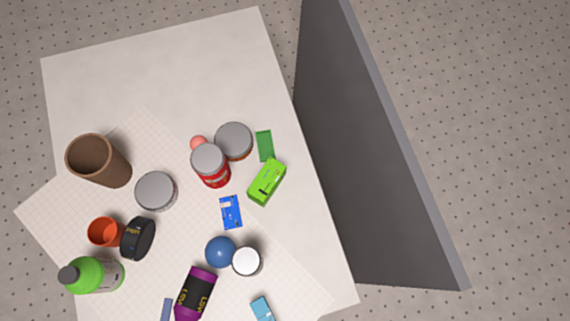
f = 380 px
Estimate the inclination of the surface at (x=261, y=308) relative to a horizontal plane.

0°.

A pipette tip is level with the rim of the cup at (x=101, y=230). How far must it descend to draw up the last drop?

64 millimeters.

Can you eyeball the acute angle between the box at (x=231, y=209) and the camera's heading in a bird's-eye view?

17°.

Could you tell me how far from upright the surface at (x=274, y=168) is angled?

90°.

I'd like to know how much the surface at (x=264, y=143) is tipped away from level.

0°.

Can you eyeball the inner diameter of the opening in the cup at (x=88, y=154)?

77 millimeters.

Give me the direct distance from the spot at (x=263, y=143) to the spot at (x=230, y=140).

77 millimeters.

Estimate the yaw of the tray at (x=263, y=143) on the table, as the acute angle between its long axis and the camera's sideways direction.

80°.

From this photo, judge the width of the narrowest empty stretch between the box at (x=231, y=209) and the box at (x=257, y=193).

22 millimeters.

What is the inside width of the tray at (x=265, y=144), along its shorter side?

30 millimeters.

